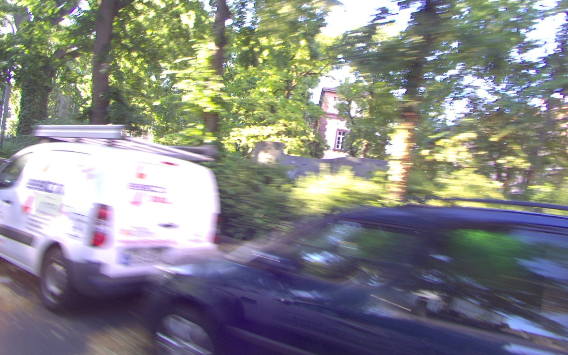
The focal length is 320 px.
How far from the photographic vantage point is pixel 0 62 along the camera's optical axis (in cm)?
1122

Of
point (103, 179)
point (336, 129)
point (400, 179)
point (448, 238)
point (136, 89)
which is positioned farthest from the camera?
point (336, 129)

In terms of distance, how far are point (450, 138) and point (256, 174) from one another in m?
8.15

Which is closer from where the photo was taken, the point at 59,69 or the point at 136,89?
the point at 59,69

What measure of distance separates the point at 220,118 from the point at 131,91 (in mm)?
8145

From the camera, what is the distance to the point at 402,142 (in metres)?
6.66

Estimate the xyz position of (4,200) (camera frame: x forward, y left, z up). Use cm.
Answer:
(426, 359, -29)

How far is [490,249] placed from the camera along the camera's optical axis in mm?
1646

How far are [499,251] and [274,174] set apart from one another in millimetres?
6441

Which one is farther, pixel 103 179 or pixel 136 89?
pixel 136 89

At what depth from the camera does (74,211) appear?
3353 mm

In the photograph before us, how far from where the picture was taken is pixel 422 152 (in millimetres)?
12046

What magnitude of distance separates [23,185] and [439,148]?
39.7 feet

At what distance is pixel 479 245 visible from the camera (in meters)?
1.63

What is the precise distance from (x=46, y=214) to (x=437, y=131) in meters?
12.5

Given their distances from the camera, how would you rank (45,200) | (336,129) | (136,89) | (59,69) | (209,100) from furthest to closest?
(336,129) → (136,89) → (59,69) → (209,100) → (45,200)

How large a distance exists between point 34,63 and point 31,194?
11.6 metres

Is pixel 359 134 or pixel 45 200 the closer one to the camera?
pixel 45 200

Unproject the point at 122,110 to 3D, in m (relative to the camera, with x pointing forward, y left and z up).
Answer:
(11.25, 5.47, 2.19)

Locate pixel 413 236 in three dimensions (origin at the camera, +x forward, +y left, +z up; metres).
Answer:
(1.85, -0.76, -0.33)

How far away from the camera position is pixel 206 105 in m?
7.84

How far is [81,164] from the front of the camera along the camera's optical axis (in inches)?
142

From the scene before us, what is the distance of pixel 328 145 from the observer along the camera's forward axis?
39.1 m
